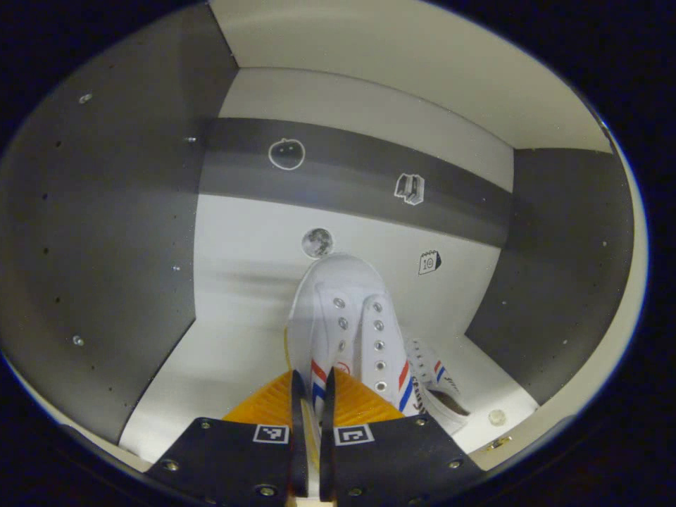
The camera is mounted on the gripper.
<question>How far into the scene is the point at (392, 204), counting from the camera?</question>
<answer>29.7 centimetres</answer>
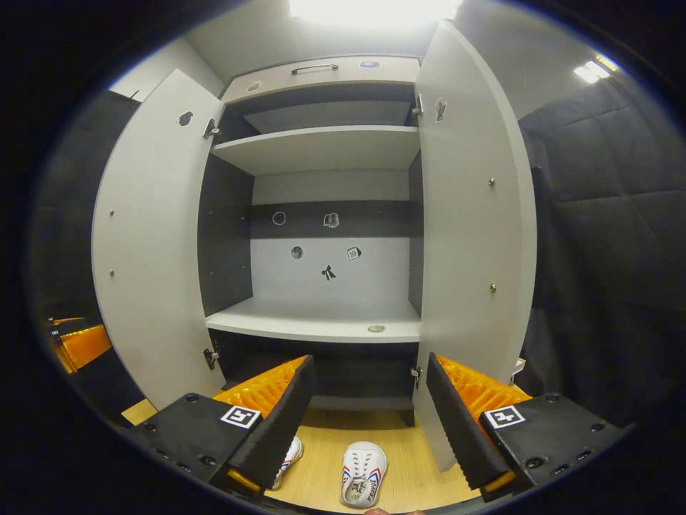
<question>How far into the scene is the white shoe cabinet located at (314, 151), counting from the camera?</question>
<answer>50.0 centimetres</answer>
